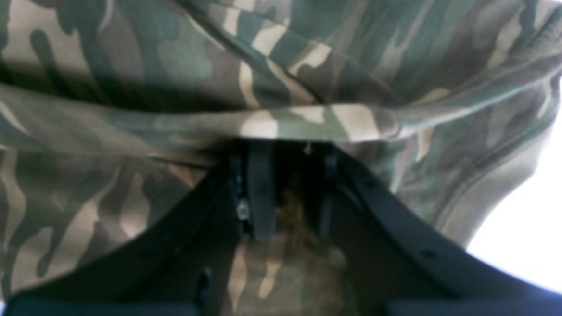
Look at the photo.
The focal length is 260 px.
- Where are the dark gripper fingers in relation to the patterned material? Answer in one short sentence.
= The dark gripper fingers are up against the camouflage material, under a fold of it.
- Checking: how far is the point @ (127,57) from my camera right now? In mm, please.
= 105
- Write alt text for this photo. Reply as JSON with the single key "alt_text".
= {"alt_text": "Close-up of a dark gripper reaching into folds of camouflage-patterned fabric."}
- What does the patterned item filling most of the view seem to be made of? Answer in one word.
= Fabric
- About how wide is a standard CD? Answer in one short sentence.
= A standard CD is about 12 centimetres across.
